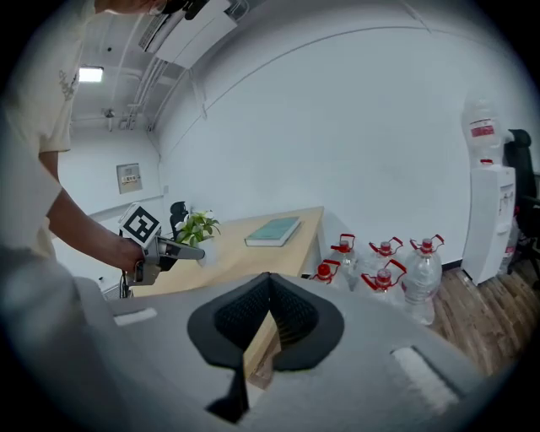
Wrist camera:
Guess how far the spot at pixel (258, 98) is from the lens.
1) 0.890 meters
2) 0.512 meters
-> 1
What's the camera depth reading for the spot at pixel (260, 127)?
1) 0.969 meters
2) 0.484 meters
3) 0.685 meters
-> 1
camera to the spot at pixel (187, 173) distance pls
1) 1.635 meters
2) 0.513 meters
3) 0.287 meters
4) 0.916 meters
-> 1
the camera and the spot at pixel (234, 117) more than 0.5 meters apart?
1) Yes
2) No
-> 1
depth from camera for the spot at pixel (346, 251)
1) 0.514 meters
2) 0.727 meters
3) 1.027 meters
4) 0.364 meters
-> 2
